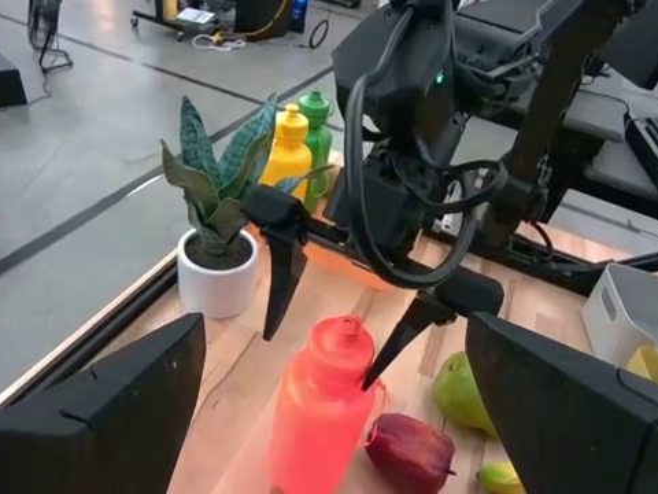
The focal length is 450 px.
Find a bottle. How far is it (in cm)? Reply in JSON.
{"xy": [324, 402], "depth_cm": 30.0}
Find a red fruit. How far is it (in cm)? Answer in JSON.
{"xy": [411, 450], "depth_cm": 38.5}
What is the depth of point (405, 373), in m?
0.515
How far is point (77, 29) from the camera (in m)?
3.916
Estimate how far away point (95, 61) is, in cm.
342.6
